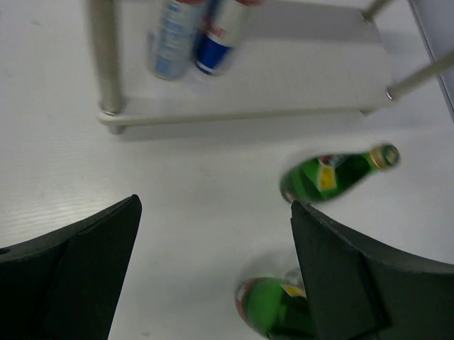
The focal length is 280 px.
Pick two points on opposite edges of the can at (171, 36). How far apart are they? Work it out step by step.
Actual size ≈ 3.8 cm
Edge pixels: (158, 34), (194, 41)
Size in the image = sqrt((194 - 158)^2 + (41 - 34)^2) = 37 px
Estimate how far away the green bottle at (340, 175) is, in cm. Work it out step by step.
Actual size ≈ 4.7 cm
Edge pixels: (333, 154), (346, 190)
Size in the image = sqrt((346 - 333)^2 + (190 - 154)^2) = 38 px
Depth = focal length * actual size / size in the image = 280 * 4.7 / 38 = 34.6 cm
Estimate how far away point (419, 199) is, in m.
0.54
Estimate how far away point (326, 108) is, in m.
0.43
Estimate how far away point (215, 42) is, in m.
0.32
